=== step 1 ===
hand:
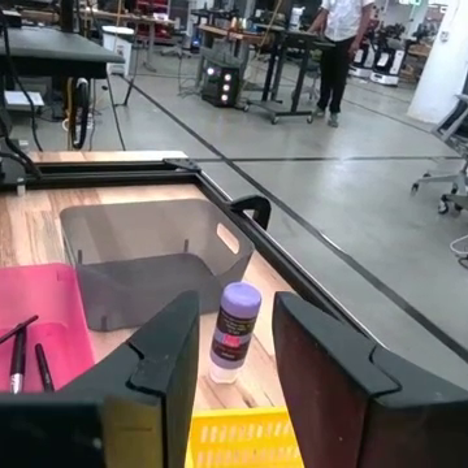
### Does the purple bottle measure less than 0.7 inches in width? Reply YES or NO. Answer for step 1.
NO

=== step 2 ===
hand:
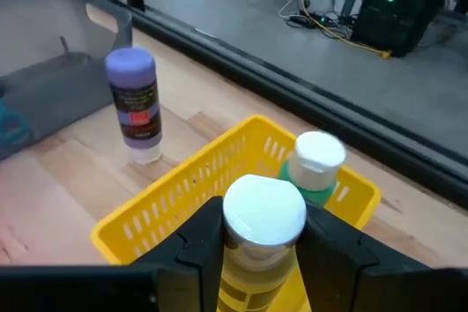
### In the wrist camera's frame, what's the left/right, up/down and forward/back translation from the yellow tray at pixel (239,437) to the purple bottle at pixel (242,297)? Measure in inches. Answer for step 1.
0.3 inches to the right; 3.8 inches up; 1.8 inches forward

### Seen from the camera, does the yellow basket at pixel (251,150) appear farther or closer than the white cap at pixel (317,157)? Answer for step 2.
farther

